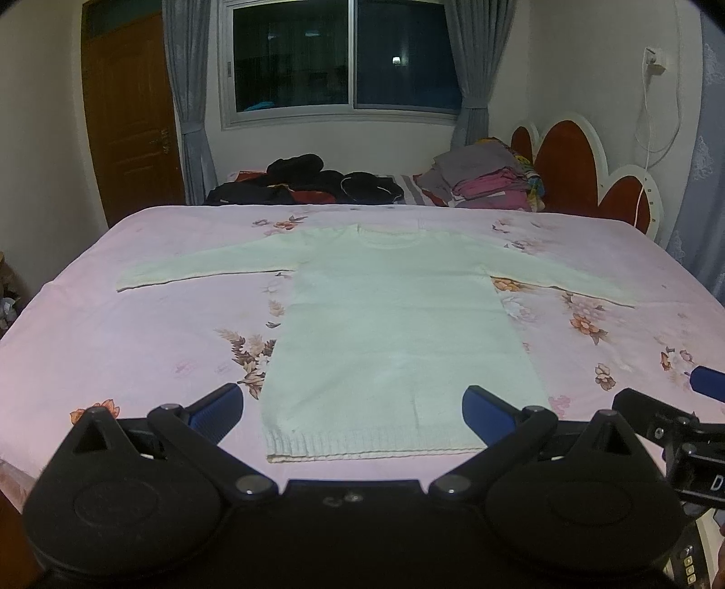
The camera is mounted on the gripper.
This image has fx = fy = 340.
Q: distance between the red scalloped headboard at x=571, y=167 and the spot at x=456, y=433, in centimeters? Round it. Don't use digits.
One hundred seventy-one centimetres.
How far back from the lens is the brown wooden door at x=131, y=118, in centimeters? Round it. Don't use digits.
One hundred seventy-nine centimetres.
Is the pink flowered sheet at x=136, y=344 more remote from the camera than the red scalloped headboard at x=571, y=167? Yes or no?
No.
the pale cream knitted long-sleeved sweater at x=398, y=335 further from lens than the spot at x=286, y=73
Yes or no?
No.
